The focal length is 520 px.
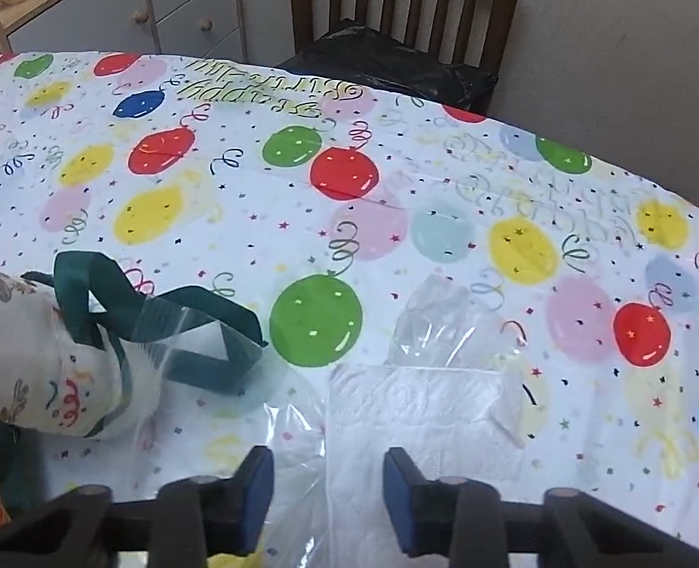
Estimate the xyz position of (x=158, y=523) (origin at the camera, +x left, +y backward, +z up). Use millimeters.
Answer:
(34, -79, -42)

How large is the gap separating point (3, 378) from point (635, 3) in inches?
38.93

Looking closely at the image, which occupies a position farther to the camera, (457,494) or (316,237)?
(316,237)

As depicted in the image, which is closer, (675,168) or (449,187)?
(449,187)

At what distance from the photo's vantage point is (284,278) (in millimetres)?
247

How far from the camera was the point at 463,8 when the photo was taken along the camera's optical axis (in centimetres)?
78.6

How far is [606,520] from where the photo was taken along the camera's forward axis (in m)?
0.078

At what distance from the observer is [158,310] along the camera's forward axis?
6.49 inches

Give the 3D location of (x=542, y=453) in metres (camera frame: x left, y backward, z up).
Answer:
(-0.082, -0.196, -0.069)

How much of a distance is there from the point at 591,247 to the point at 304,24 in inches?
33.41

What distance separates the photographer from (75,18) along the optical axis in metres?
0.548

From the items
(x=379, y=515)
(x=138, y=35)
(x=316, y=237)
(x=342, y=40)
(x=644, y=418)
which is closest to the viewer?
(x=379, y=515)

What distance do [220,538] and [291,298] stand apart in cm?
15.5

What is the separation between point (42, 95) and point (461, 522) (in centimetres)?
45.7

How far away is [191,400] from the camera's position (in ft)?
0.671

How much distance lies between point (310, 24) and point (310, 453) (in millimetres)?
952

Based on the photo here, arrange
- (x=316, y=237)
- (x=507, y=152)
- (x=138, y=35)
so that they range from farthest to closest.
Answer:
1. (x=138, y=35)
2. (x=507, y=152)
3. (x=316, y=237)

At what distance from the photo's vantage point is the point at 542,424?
0.670ft

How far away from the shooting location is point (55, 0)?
50.1 centimetres

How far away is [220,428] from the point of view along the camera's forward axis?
19.8 centimetres

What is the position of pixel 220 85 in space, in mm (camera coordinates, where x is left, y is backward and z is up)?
(94, -355, 149)

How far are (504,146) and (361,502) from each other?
0.251 meters
